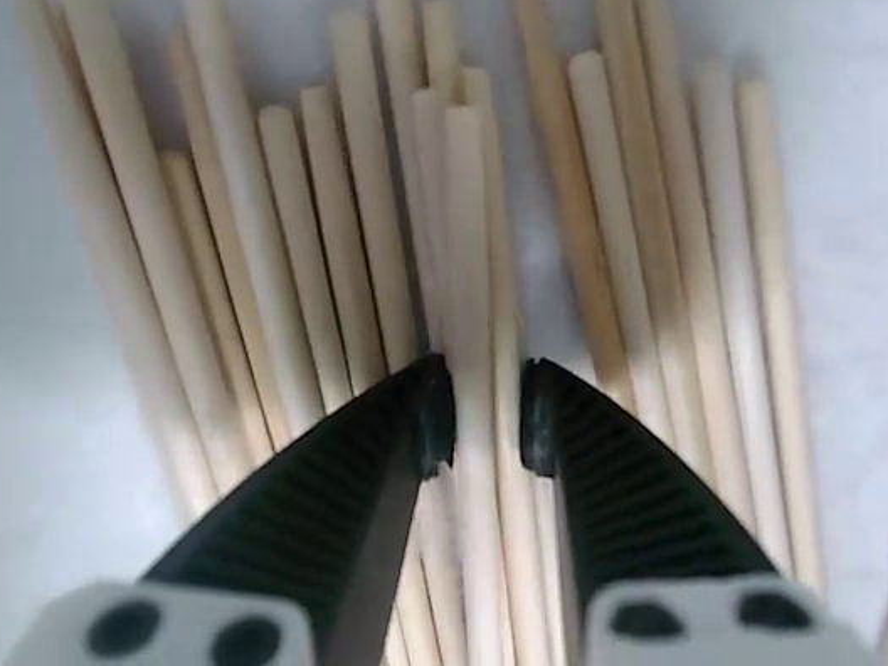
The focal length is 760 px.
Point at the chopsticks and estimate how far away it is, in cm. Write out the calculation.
Pixel: (359, 160)
Endpoints: (346, 10), (406, 363)
Apparent size = sqrt((406 - 346)^2 + (363 - 10)^2) = 358 px
Actual size: about 5.8 cm
Distance from the camera = focal length * actual size / apparent size = 760 * 5.8 / 358 = 12.3 cm
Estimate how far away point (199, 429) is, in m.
0.132
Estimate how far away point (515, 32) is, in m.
0.121
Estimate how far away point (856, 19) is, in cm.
12.7
